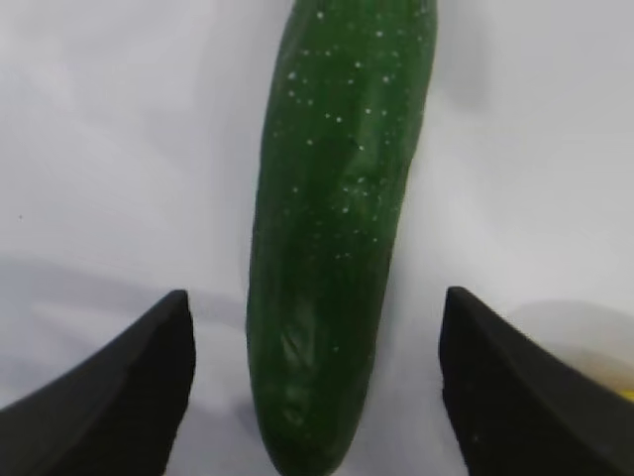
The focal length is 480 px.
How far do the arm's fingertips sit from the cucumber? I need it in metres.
Distance is 0.027m.
